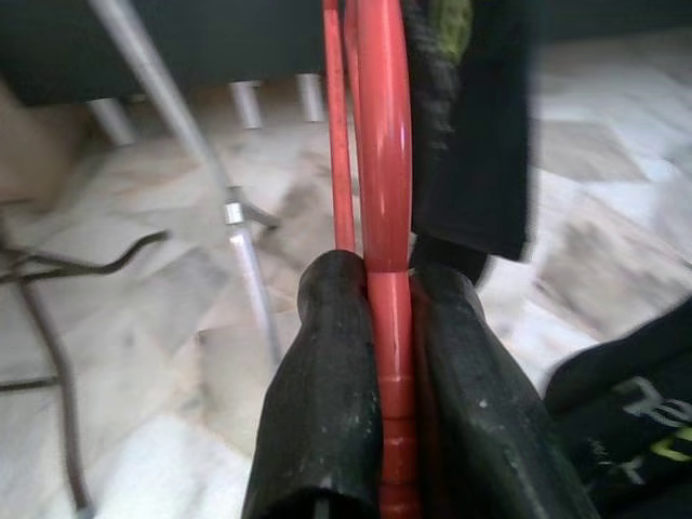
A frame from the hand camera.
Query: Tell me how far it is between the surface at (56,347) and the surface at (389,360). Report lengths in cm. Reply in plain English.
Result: They're about 79.8 cm apart.
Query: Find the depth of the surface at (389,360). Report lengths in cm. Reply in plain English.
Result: Close to 7.6 cm.
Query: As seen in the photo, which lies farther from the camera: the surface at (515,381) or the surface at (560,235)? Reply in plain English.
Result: I'd go with the surface at (560,235).
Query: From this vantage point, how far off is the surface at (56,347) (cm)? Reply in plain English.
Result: It's about 70.4 cm away.
